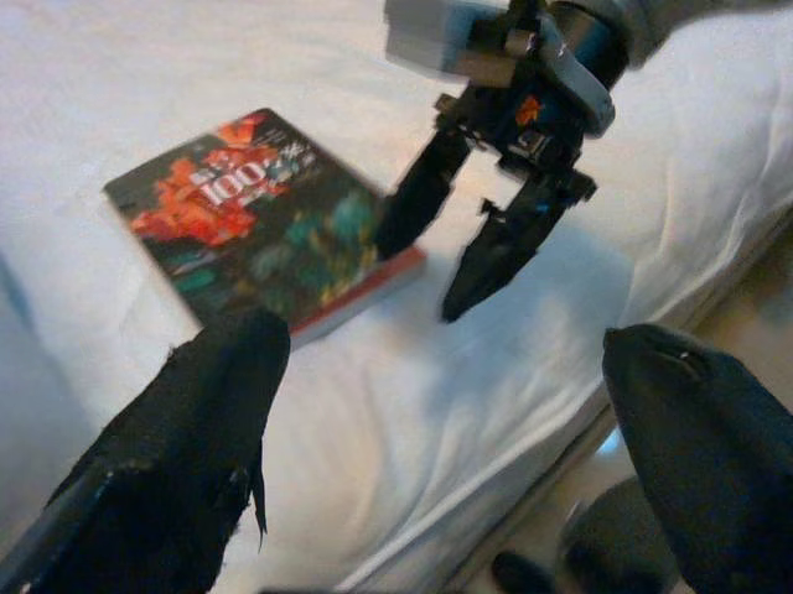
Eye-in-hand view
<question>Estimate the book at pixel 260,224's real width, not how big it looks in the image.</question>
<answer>Around 14.7 cm.</answer>
